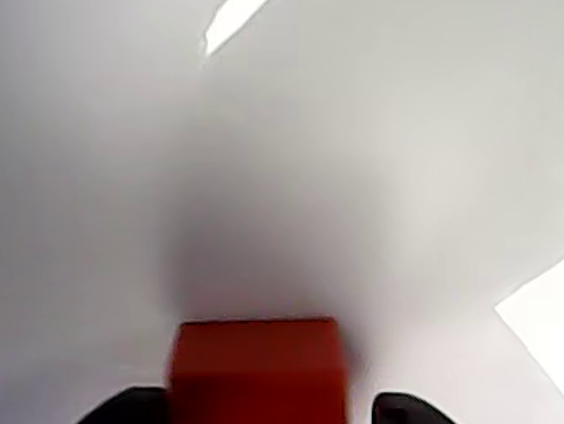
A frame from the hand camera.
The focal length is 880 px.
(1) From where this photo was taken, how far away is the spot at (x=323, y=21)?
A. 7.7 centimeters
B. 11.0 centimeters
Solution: B
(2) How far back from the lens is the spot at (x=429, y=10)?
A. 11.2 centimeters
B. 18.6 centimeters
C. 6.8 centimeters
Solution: A
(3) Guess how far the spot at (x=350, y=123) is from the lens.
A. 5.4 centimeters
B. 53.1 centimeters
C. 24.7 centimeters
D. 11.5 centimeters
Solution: D
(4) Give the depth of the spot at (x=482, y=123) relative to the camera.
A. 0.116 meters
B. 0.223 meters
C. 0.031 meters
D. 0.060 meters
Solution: A
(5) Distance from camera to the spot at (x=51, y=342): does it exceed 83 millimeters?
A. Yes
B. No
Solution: A
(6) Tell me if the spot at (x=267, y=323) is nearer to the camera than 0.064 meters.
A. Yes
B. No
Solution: B
